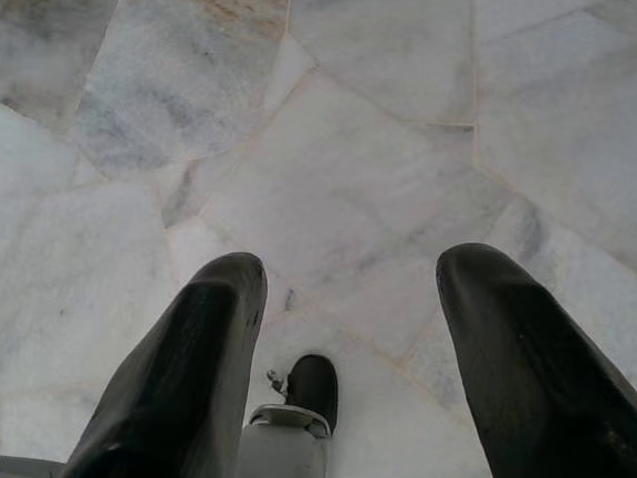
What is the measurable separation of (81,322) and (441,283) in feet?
2.368

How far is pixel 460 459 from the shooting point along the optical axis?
61.8 centimetres

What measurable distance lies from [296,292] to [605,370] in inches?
24.33

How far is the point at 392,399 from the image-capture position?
636 mm

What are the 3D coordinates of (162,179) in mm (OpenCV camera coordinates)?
(-254, -97, 722)

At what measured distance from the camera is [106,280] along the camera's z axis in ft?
2.306

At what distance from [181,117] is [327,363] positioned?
1.507ft

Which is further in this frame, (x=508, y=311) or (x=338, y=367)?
(x=338, y=367)

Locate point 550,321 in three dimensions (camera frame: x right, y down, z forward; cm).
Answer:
(3.5, 1.2, 6.7)

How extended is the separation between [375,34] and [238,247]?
417 millimetres

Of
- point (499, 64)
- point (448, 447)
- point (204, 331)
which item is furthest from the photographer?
point (499, 64)

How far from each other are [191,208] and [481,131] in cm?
47.3

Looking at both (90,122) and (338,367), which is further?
(90,122)

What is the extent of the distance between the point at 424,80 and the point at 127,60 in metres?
0.508

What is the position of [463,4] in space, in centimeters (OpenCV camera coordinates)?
(24.3, -39.1, 73.2)

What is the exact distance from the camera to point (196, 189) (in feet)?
2.343

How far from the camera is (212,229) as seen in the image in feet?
2.298

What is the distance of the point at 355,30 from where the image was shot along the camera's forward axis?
738 mm

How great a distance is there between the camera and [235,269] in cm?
8.9

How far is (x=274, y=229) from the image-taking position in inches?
27.23

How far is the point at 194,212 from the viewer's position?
708 millimetres

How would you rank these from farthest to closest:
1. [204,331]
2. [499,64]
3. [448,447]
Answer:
1. [499,64]
2. [448,447]
3. [204,331]
